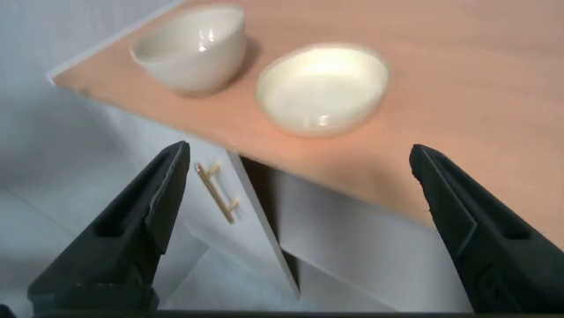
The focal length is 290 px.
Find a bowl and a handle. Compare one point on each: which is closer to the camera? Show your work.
Bowl: at (206, 51), depth ≈ 31.1 cm
Handle: at (206, 175), depth ≈ 41.7 cm
Comparison: 31.1 < 41.7
Closer: bowl
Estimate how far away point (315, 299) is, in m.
0.762
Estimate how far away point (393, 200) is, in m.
0.200
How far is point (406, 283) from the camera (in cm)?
49.4
